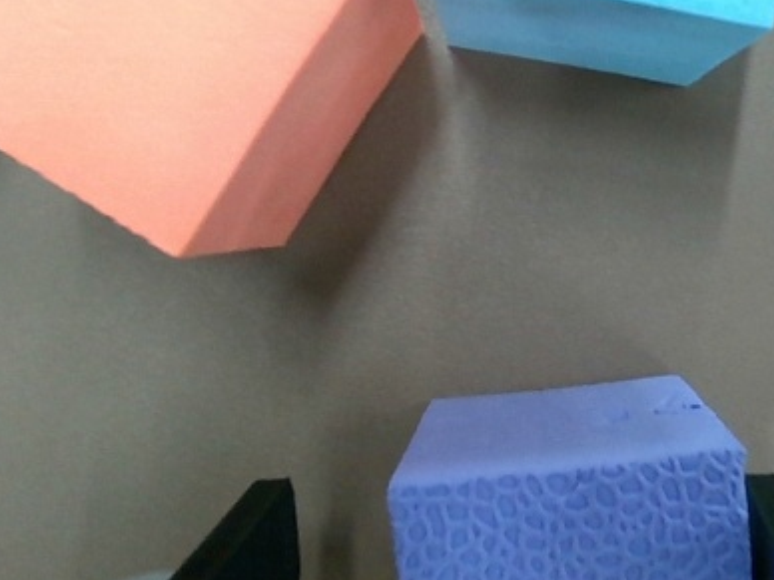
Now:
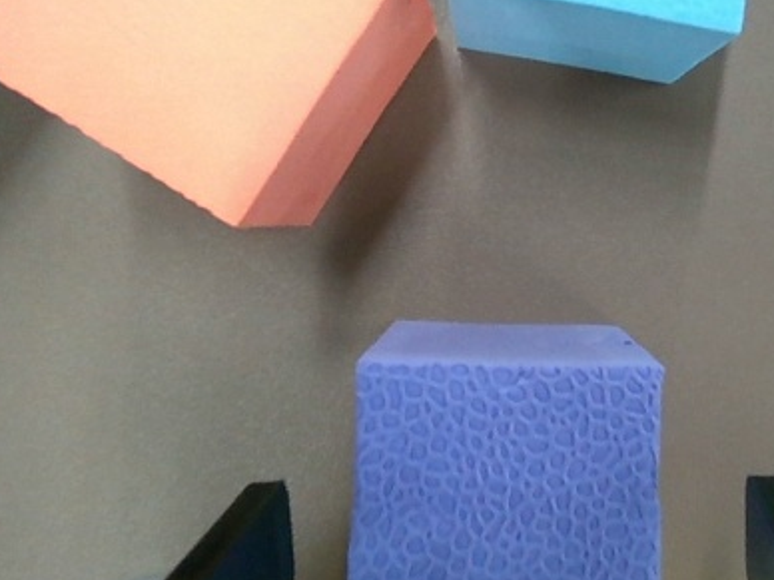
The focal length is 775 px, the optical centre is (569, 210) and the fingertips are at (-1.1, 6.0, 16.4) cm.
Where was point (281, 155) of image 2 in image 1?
[232, 174]
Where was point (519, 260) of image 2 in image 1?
[518, 284]
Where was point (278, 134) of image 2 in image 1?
[227, 148]
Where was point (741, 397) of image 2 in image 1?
[769, 436]
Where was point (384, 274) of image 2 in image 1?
[365, 300]
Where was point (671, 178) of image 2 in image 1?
[688, 191]
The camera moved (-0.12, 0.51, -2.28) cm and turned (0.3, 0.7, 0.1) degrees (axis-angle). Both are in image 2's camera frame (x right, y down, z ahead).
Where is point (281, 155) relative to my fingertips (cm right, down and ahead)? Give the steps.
In image 1: (232, 174)
Lens distortion: small
With the camera's turn undone = (232, 174) rotated by (-0.3, -0.7, -0.1) degrees = (221, 178)
Disparity in x = 221 − 281 = -60 px
Pixels from centre = 221 − 569 = -348 px
Depth = (focal length × move right − pixels from centre × move ahead) ÷ disparity = (775 × (-0.12) − (-348) × (-2.28)) ÷ (-60) = (-93 − 793.44) ÷ (-60) = -886.44 ÷ (-60) = 14.8 cm
Right of the camera = (x − centre x) × depth ÷ focal length = (281 − 569) × 14.8 ÷ 775 = -5.5 cm
Down from the camera = (y − centre y) × depth ÷ focal length = (155 − 210) × 14.8 ÷ 775 = -1.1 cm
From the fingertips = (right, down, depth) − fingertips = (-5.5, -1.1, 14.8) − (-1.1, 6.0, 16.4) = (-4.4, -7.1, -1.6) cm
If I closed now, would that point be between the fingertips? no
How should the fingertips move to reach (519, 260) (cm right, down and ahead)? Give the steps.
In image 1: (518, 284)
Lens distortion: small
With the camera's turn undone = (518, 284) rotated by (-0.3, -0.7, -0.1) degrees = (509, 288)
Disparity in y = 288 − 260 = 28 px
Pixels from centre = 288 − 210 = 78 px
Depth = (focal length × move down − pixels from centre × move ahead) ÷ disparity = (775 × 0.51 − 78 × (-2.28)) ÷ 28 = (395.25 − (-177.84)) ÷ 28 = 573.09 ÷ 28 = 20.5 cm
Right of the camera = (x − centre x) × depth ÷ focal length = (519 − 569) × 20.5 ÷ 775 = -1.3 cm
Down from the camera = (y − centre y) × depth ÷ focal length = (260 − 210) × 20.5 ÷ 775 = 1.3 cm
From the fingertips = (right, down, depth) − fingertips = (-1.3, 1.3, 20.5) − (-1.1, 6.0, 16.4) = (-0.2, -4.7, 4.1) cm
If I closed now, would that point be between the fingertips? no
